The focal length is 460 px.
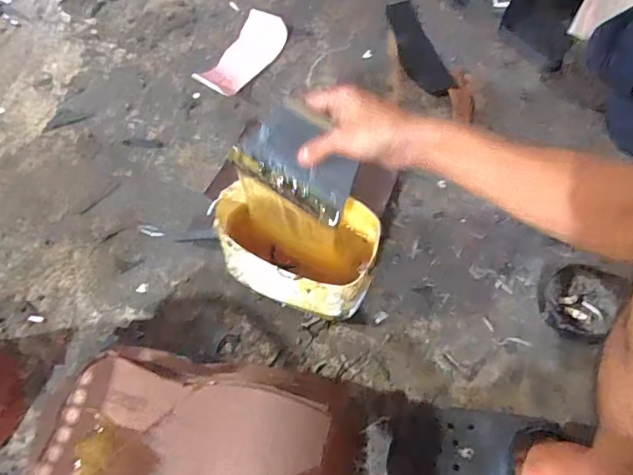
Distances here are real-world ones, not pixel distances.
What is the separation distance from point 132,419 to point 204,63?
635 millimetres

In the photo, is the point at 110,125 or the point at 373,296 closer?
the point at 373,296

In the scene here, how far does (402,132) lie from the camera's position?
42.4 cm

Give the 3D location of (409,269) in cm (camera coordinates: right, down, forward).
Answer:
(13.3, 4.6, 66.0)

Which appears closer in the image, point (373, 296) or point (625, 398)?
point (625, 398)

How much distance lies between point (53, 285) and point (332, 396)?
0.413 metres

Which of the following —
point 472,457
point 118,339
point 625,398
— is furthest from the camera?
point 118,339

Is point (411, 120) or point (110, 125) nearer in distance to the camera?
point (411, 120)

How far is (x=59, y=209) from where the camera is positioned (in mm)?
708

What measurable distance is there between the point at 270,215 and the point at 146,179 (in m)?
0.269

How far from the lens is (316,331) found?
24.18 inches

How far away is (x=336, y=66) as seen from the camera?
85.1 cm

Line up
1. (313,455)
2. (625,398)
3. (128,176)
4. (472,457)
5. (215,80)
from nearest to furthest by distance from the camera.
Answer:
(625,398)
(313,455)
(472,457)
(128,176)
(215,80)

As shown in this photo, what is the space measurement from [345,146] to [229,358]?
0.324 metres

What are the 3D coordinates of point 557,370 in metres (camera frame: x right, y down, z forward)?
(0.312, 0.171, 0.601)

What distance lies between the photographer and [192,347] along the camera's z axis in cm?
61.4

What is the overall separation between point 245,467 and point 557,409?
0.398 metres

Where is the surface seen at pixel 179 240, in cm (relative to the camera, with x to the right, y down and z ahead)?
(-20.0, 0.4, 67.7)

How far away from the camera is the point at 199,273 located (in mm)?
657

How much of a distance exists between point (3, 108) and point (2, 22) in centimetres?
22.7

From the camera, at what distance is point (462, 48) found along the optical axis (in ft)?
2.861

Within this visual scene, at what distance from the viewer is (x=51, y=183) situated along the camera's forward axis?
0.731 m

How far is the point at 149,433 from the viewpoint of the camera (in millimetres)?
422
